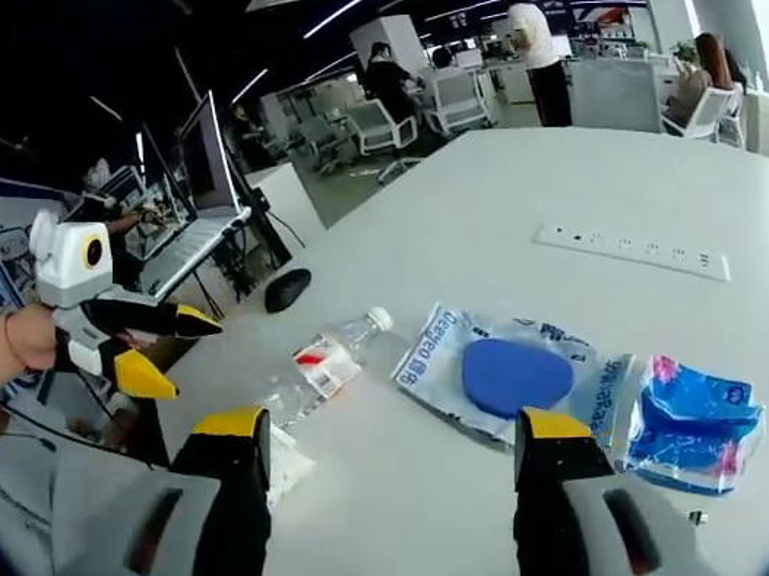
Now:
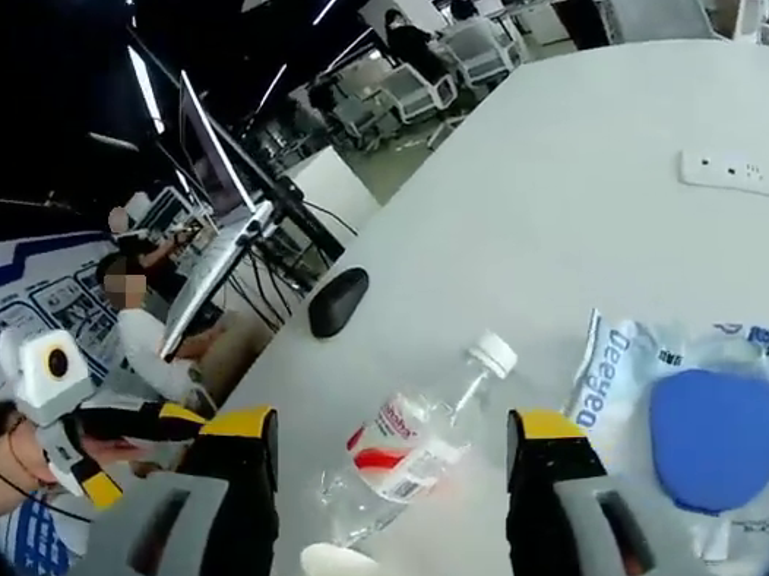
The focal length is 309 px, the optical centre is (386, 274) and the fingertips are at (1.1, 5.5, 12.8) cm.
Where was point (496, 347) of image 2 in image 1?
[381, 314]
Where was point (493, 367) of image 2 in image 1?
[379, 324]
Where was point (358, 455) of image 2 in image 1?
[299, 358]
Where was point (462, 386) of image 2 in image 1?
[360, 329]
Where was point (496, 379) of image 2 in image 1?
[380, 330]
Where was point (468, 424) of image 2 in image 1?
[362, 351]
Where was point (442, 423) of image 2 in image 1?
[347, 347]
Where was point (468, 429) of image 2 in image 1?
[361, 354]
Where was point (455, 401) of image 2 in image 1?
[356, 337]
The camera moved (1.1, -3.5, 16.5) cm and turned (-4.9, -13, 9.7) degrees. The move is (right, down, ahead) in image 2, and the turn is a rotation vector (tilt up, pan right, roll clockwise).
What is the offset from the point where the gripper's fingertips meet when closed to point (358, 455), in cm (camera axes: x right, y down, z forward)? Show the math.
In image 1: (299, 358)
Lens distortion: too large to triangulate
Estimated depth ≈ 15.6 cm
Right of the camera ≈ -1.6 cm
Down from the camera ≈ 10.5 cm
From the fingertips = (right, down, depth) − fingertips = (-1.6, 10.5, 15.6) − (1.1, 5.5, 12.8) = (-2.7, 5.0, 2.8) cm
Between the fingers? no
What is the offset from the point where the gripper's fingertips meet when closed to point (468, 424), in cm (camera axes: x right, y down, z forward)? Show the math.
In image 1: (362, 351)
Lens distortion: too large to triangulate
Estimated depth ≈ 16.0 cm
Right of the camera ≈ 4.8 cm
Down from the camera ≈ 8.8 cm
From the fingertips = (right, down, depth) − fingertips = (4.8, 8.8, 16.0) − (1.1, 5.5, 12.8) = (3.7, 3.3, 3.2) cm
Between the fingers? no
